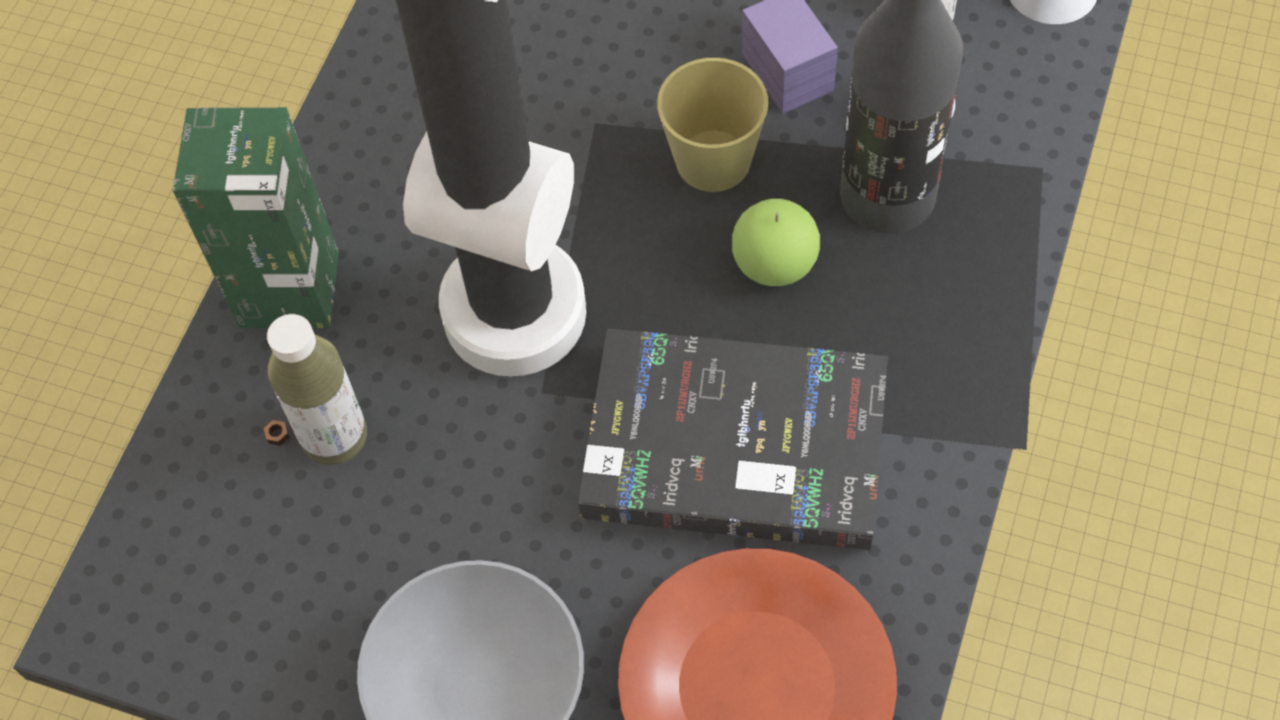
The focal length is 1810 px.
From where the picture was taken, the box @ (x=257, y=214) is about 1.26 metres away.
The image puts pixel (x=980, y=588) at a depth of 2.27 metres.
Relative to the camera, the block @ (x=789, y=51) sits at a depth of 1.44 metres.
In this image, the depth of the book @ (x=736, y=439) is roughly 1.31 metres.
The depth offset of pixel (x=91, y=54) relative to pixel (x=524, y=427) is 1.38 metres.
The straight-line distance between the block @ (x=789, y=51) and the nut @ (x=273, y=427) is 0.50 metres.
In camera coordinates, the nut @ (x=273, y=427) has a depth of 1.36 metres.
